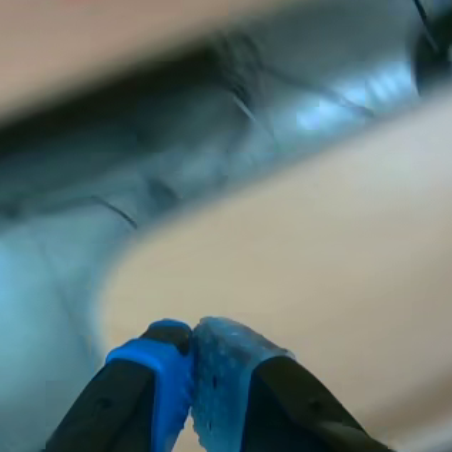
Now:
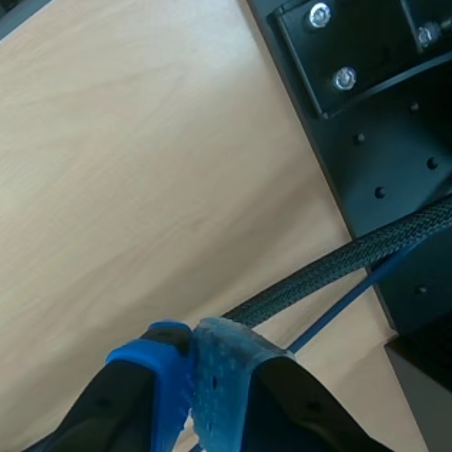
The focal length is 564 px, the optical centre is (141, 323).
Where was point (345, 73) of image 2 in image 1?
out of view
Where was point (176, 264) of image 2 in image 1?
[397, 391]
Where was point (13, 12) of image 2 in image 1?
[310, 139]
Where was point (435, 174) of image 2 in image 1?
out of view
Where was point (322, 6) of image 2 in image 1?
out of view
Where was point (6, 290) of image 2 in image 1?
hidden
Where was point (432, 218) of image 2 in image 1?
out of view
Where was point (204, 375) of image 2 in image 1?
on the gripper
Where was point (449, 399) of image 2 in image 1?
out of view
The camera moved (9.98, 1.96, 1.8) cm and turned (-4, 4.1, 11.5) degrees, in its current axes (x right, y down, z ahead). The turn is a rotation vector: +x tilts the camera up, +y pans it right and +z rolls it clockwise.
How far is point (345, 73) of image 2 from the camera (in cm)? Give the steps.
Match in image 1: out of view, so can't triangulate
Estimated depth ≈ 25.0 cm
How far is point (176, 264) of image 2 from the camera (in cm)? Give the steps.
Match in image 1: (397, 391)
Lens distortion: small
Without the rotation = (397, 391) rotated by (4, -4.1, -11.5) degrees = (354, 304)
Parallax in x = 354 - 176 = 178 px
Pixels from centre = 354 - 141 = 213 px
Depth = (focal length · move right - pixels from centre · move ahead) / parallax = (564 · 9.98 - 213 · 1.8) / 178 = (5628.72 - 383.4) / 178 = 5245.32 / 178 = 29.5 cm
